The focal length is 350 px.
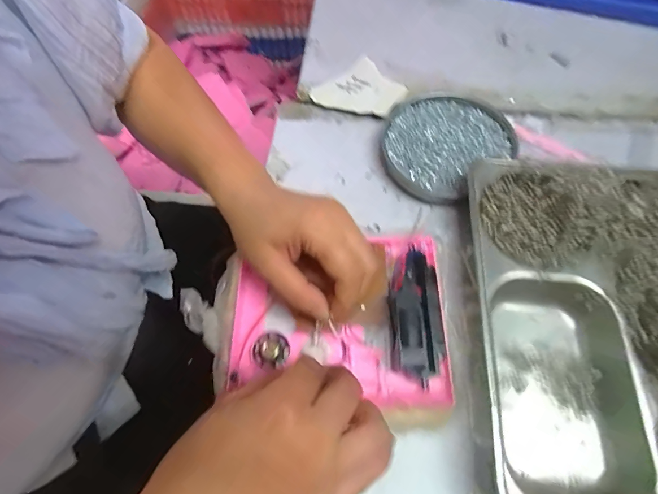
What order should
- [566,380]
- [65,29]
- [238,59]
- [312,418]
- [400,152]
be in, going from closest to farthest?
1. [312,418]
2. [65,29]
3. [566,380]
4. [400,152]
5. [238,59]

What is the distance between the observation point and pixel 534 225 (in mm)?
304

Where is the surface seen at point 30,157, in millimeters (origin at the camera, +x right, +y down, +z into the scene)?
(-169, -51, 199)

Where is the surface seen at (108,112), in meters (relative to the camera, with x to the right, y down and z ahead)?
(-0.187, -0.114, 0.299)

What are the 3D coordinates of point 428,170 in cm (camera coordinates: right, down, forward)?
(10.6, -8.1, 37.4)

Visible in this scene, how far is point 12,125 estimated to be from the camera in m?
0.19

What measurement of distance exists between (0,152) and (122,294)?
0.372ft

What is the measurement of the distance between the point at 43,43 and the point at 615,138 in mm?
543

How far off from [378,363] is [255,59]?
1148 mm

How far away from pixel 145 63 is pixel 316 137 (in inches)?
7.16

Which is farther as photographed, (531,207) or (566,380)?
(531,207)

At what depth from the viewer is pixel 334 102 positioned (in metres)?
0.42

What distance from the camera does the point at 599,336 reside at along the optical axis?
0.29 meters

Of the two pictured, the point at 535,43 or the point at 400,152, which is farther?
the point at 535,43

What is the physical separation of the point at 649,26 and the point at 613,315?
434 mm

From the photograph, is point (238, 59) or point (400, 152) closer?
point (400, 152)

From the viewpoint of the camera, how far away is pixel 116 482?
318 millimetres

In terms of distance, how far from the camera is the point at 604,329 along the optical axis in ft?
0.93

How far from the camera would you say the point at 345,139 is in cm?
40.4

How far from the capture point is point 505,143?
1.225 feet

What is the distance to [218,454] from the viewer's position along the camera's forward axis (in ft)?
0.57

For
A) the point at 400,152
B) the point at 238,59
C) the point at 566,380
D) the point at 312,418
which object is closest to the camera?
the point at 312,418

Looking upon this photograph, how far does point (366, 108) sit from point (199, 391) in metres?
0.37
